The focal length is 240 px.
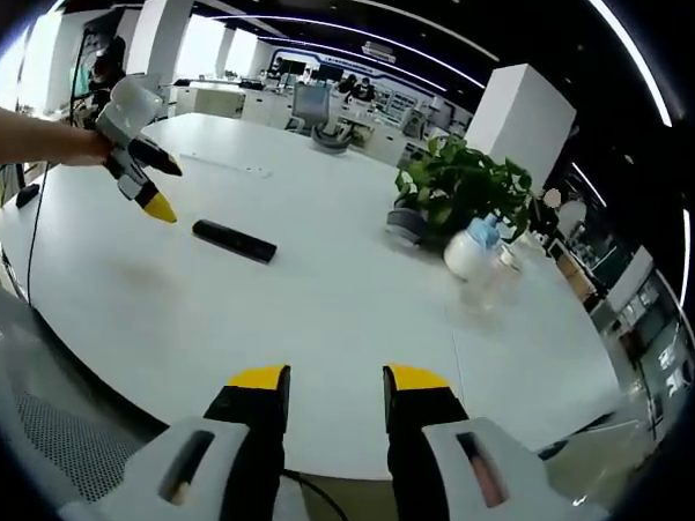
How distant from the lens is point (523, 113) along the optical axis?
184.4cm

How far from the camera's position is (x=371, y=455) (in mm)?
198

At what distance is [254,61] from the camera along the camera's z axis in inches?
163.58

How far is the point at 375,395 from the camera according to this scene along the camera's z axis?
0.258 m

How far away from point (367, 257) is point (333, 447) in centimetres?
33.9

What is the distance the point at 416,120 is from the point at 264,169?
3.099 meters

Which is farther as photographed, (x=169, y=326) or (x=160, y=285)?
(x=160, y=285)

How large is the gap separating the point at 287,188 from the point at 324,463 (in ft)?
1.838

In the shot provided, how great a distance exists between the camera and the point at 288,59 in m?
3.998

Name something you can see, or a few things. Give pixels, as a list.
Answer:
- clear container (485, 282)

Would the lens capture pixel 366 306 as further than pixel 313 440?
Yes

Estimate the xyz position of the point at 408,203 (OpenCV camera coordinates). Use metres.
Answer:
(0.163, -0.149, 0.620)

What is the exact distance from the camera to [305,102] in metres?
2.072

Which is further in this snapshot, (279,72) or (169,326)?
(279,72)

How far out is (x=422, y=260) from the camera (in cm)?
52.6

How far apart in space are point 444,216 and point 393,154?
2.564 m

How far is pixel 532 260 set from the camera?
2.944 feet

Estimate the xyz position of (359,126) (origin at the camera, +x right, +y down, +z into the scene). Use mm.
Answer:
(157, -1664, 2704)
